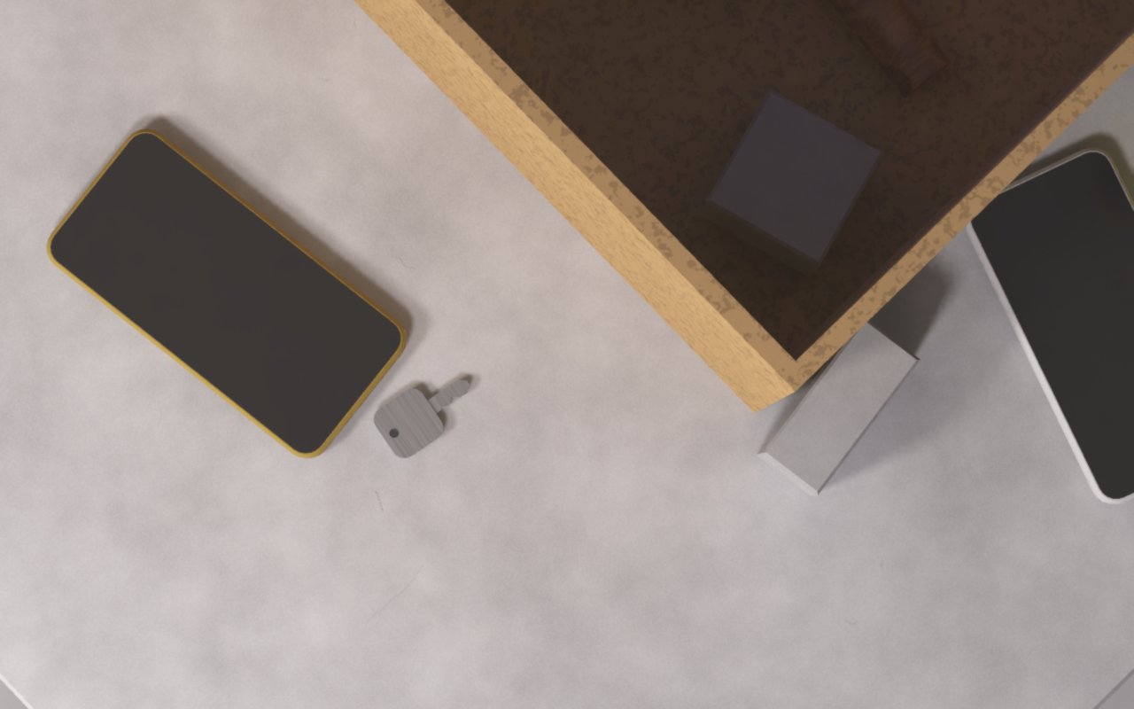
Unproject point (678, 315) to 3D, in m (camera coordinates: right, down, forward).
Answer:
(0.044, -0.015, 1.042)

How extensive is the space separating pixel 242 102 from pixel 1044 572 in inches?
15.49

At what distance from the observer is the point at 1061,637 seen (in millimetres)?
1109

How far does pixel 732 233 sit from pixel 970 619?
19.1cm

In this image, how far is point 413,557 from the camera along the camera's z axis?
111.3cm

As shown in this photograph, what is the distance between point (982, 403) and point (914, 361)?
53mm

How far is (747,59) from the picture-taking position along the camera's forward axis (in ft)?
3.676

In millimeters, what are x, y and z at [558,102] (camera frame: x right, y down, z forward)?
(-4, -107, 1120)

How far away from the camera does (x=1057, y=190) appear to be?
1111mm

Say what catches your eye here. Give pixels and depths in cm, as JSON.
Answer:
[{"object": "block", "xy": [838, 408], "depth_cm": 107.8}]

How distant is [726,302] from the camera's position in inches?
35.33

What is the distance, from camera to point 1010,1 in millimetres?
1121

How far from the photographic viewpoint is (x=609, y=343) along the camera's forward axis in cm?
111.7

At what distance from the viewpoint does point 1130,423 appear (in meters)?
1.105

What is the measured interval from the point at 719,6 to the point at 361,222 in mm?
178
